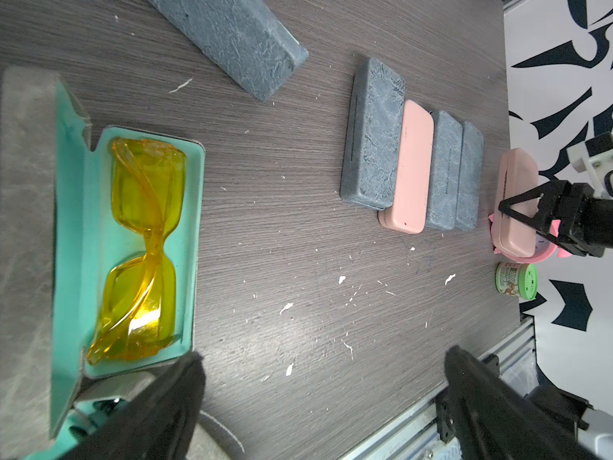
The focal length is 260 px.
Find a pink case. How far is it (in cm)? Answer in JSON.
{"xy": [402, 217], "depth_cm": 32.9}
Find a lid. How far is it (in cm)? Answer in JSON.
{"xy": [527, 272], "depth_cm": 49.4}
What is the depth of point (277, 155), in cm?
26.3
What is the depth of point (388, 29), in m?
0.365
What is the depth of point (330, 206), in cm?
29.9
